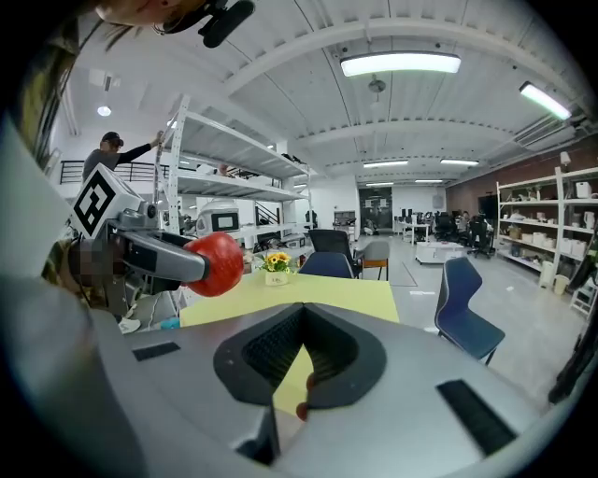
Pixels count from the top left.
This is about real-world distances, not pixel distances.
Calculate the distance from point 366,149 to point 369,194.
2.45 m
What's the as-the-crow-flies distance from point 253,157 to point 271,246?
1.49 m
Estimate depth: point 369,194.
5.47 m
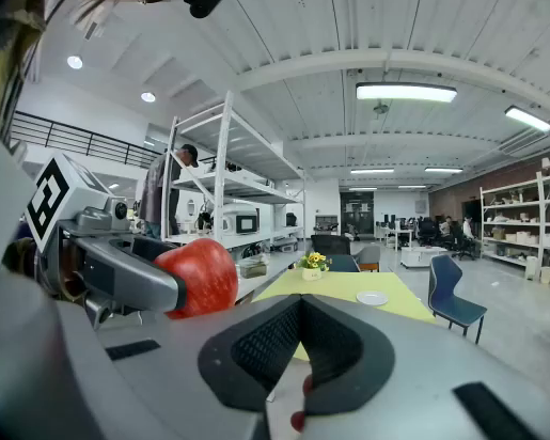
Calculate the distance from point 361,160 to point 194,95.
4.38 m
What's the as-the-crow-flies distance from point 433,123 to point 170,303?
3.78 m
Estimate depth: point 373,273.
0.98 m
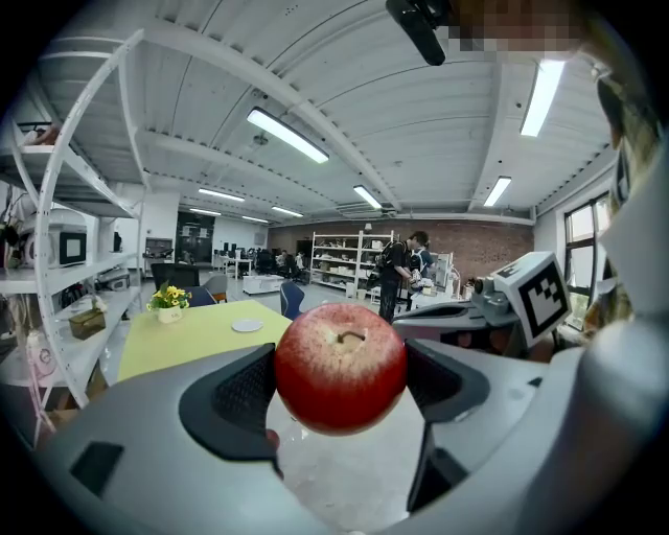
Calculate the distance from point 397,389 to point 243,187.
5.25 m
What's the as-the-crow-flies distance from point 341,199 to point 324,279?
2.74 m
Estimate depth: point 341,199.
4.51 m
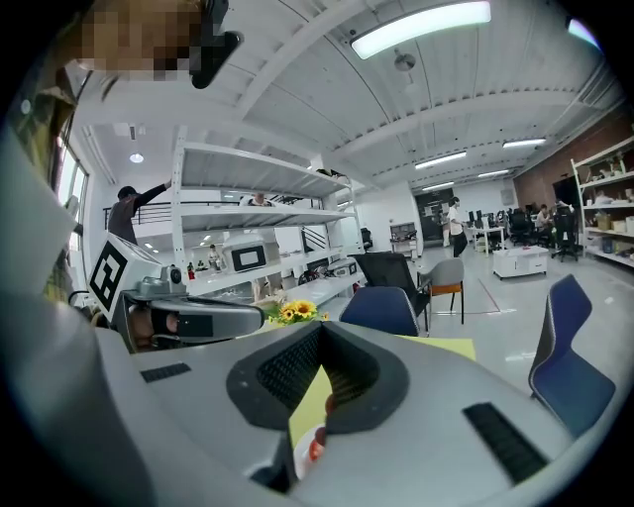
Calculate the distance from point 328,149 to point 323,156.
0.35 m
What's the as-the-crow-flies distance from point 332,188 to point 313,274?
1.31 m
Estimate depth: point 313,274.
2.30 m
